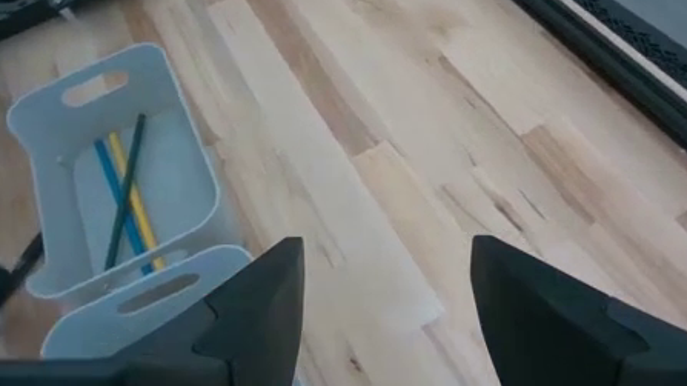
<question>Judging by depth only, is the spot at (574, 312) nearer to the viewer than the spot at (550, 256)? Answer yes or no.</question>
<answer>yes</answer>
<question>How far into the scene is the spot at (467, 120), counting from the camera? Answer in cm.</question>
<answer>43 cm</answer>
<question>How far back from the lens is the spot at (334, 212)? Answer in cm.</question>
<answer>40 cm</answer>
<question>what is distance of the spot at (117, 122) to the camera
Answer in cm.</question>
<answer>46 cm</answer>
